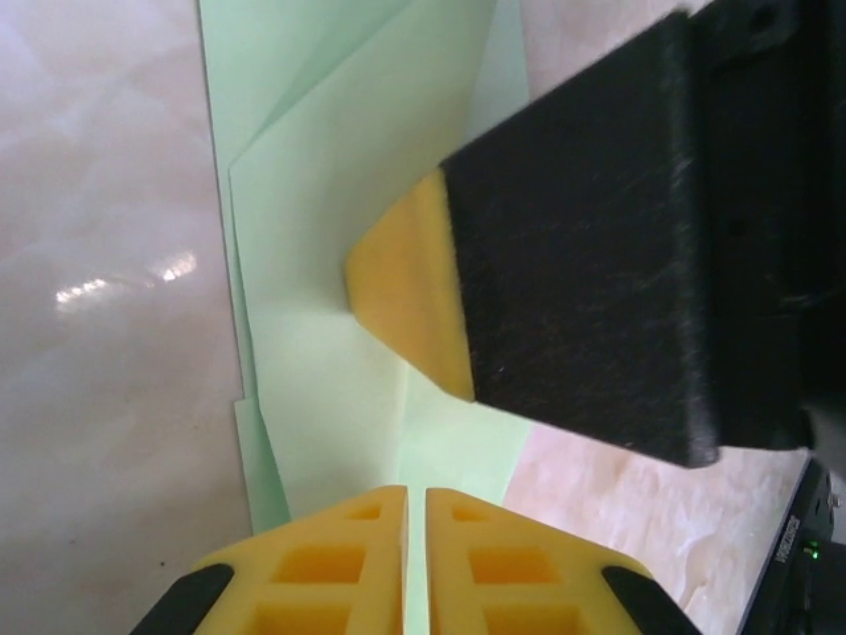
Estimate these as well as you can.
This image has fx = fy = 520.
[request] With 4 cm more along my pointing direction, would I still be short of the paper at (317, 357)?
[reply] No
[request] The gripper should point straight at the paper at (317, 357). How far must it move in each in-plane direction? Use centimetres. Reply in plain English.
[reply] Move 2.1 cm left and 1.9 cm up.
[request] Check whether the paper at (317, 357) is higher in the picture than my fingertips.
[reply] Yes.
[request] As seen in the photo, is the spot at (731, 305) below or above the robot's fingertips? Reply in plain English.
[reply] The spot at (731, 305) appears above the robot's fingertips in the photo.
